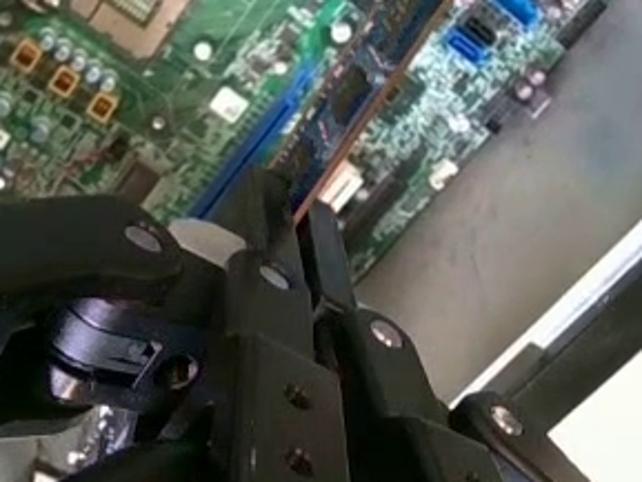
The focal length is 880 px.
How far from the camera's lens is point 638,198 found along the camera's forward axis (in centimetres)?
29.1

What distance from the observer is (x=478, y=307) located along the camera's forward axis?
1.089ft

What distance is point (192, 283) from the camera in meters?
0.117

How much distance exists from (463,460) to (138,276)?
0.139 ft

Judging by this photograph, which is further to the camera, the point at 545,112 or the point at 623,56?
the point at 545,112

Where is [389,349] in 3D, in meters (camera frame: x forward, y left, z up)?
(0.124, -0.009, -0.015)

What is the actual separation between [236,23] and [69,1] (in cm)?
6.7

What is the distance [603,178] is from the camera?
0.313 m

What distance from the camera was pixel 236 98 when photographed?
0.371 metres

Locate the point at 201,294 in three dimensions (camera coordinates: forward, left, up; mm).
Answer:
(117, 16, -7)

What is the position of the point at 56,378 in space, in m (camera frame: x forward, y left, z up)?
(0.103, 0.032, -0.017)

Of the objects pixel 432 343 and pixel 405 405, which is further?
pixel 432 343

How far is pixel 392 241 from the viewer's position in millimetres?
411

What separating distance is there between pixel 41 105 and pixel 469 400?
0.292 m

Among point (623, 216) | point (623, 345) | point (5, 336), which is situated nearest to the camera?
point (5, 336)

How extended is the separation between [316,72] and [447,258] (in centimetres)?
9.5

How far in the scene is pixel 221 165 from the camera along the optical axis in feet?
1.263

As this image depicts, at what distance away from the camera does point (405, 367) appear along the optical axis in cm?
12.1

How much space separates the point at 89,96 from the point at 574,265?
0.671ft

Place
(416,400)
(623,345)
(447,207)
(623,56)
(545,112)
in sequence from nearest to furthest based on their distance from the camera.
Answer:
(416,400)
(623,345)
(623,56)
(545,112)
(447,207)

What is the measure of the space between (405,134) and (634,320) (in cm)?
15.7

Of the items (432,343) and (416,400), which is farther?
(432,343)

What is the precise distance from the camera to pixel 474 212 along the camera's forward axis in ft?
1.220
